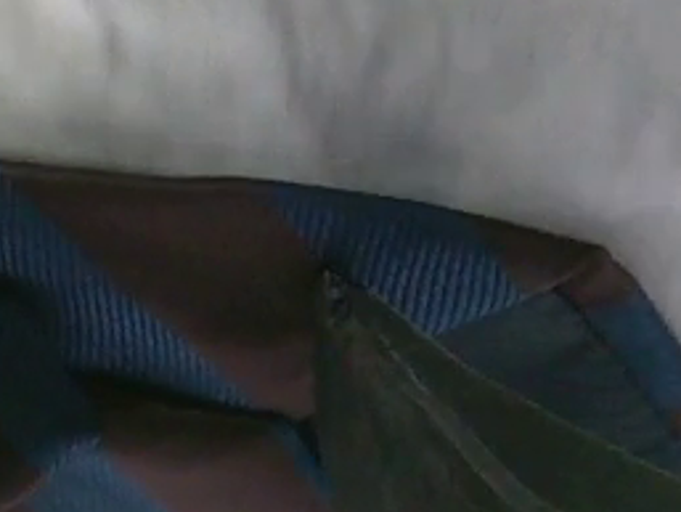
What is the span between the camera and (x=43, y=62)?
13.0 cm

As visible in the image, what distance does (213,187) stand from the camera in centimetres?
14.2

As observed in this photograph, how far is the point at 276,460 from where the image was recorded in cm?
16.8

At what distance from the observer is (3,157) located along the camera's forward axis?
0.138 meters

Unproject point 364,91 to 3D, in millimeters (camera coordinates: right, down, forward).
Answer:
(2, -19, 137)

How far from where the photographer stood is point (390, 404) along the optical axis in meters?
0.110

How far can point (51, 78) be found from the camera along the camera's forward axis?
13.2 centimetres

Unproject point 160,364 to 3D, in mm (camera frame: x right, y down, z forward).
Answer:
(-25, 15, 158)

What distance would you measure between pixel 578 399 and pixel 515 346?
0.049 feet

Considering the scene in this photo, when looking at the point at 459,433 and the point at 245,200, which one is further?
the point at 245,200

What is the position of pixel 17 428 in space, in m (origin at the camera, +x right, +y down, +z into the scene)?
(-0.046, 0.024, 0.160)

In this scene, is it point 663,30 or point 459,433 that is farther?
point 663,30

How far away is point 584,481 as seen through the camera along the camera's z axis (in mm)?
87

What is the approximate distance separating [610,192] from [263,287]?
4.4 cm

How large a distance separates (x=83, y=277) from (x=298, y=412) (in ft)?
0.121

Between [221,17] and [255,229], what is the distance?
0.094 feet

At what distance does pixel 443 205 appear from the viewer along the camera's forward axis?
148 millimetres

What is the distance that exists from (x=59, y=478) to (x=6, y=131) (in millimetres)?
56

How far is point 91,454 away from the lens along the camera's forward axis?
0.163 m

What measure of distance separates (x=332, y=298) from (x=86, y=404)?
0.144 feet
